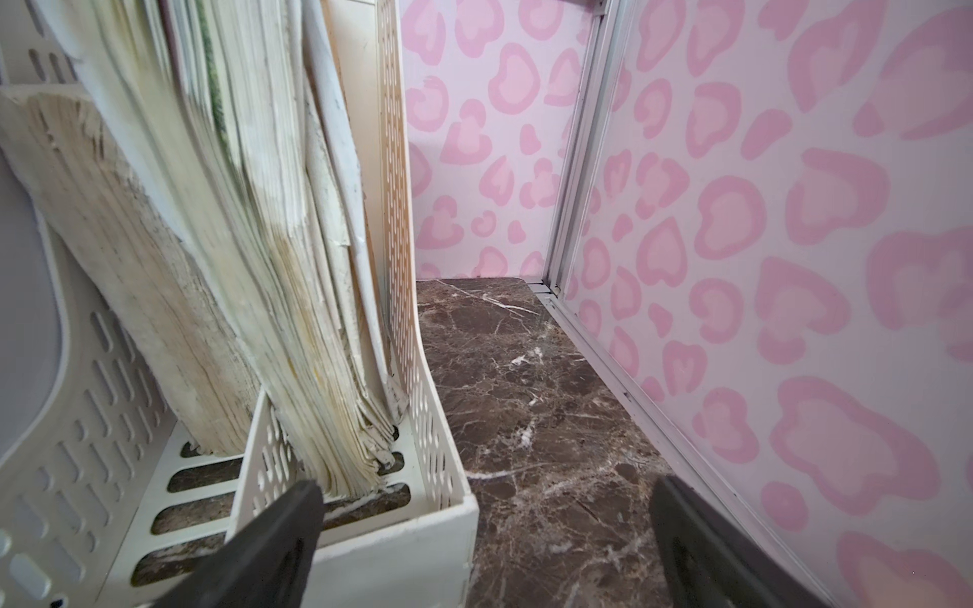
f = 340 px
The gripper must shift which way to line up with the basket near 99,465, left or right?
left

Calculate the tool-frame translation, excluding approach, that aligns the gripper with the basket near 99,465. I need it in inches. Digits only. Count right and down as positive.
[-7.5, 2.1]

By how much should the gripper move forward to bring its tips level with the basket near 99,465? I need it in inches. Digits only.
2.1

